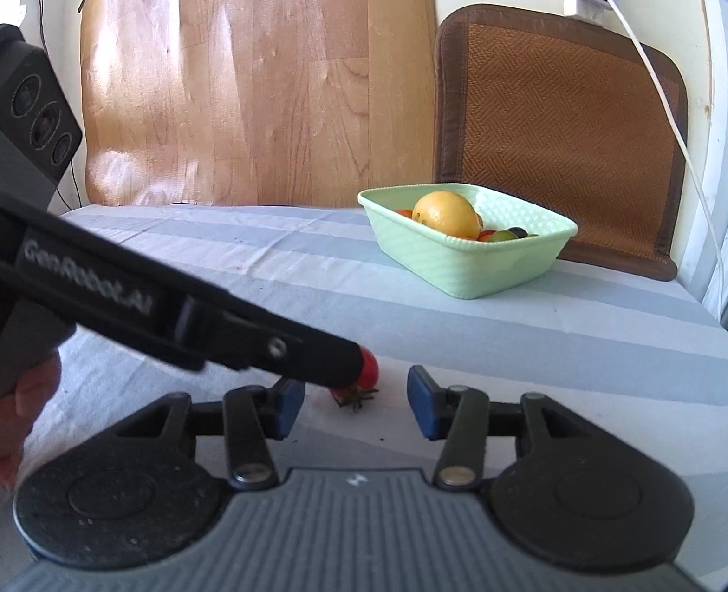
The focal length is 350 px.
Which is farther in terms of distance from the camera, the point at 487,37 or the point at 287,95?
the point at 287,95

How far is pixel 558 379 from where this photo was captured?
0.578 ft

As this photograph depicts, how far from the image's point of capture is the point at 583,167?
36.0 centimetres

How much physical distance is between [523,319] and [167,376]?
23.8 centimetres

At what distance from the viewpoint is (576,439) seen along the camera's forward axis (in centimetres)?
6.0

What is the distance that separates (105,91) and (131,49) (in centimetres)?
12.3

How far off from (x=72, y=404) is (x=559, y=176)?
0.531m

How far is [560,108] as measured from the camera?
33.4 cm

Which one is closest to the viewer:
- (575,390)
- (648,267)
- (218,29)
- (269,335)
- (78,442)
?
(269,335)

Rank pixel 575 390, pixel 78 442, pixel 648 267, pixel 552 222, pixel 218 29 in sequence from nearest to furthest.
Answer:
1. pixel 78 442
2. pixel 575 390
3. pixel 552 222
4. pixel 648 267
5. pixel 218 29

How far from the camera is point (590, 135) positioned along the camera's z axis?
1.110 feet

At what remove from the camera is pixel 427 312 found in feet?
0.783

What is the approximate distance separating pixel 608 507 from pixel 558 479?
0.48 inches

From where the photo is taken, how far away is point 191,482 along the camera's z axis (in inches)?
1.94

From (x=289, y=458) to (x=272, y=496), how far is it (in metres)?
0.094

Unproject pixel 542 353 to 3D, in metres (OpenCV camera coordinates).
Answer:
(0.114, 0.037, 0.198)

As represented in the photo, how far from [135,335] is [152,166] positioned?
64.8 cm

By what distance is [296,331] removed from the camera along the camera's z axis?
0.092 meters

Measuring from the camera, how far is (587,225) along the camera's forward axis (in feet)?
1.326

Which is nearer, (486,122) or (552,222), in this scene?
(552,222)

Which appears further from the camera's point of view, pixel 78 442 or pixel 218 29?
pixel 218 29

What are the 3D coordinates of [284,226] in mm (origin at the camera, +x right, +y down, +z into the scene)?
(-95, -83, 405)

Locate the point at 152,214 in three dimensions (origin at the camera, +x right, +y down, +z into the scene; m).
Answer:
(-0.343, -0.132, 0.474)
